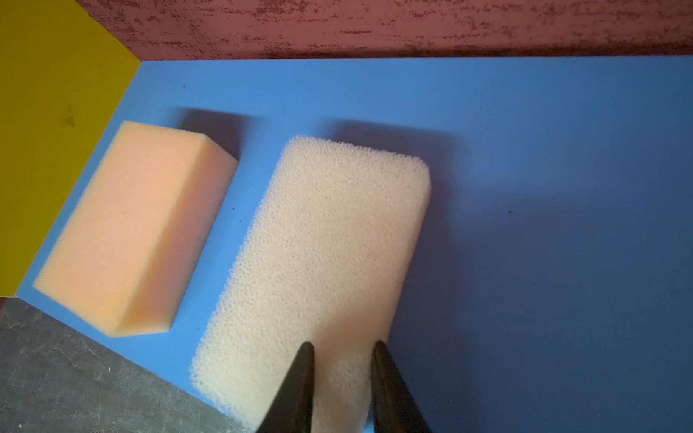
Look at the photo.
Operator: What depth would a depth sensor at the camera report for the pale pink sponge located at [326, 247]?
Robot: I'd say 10 cm.
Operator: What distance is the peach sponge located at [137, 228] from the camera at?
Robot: Approximately 13 cm.
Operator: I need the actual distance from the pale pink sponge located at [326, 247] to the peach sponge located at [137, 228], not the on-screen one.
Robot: Straight line: 10 cm.
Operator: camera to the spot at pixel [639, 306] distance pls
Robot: Approximately 10 cm.
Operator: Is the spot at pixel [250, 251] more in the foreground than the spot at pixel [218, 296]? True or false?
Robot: True.
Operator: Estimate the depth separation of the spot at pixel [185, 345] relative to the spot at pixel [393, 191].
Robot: It's 3 cm deeper.
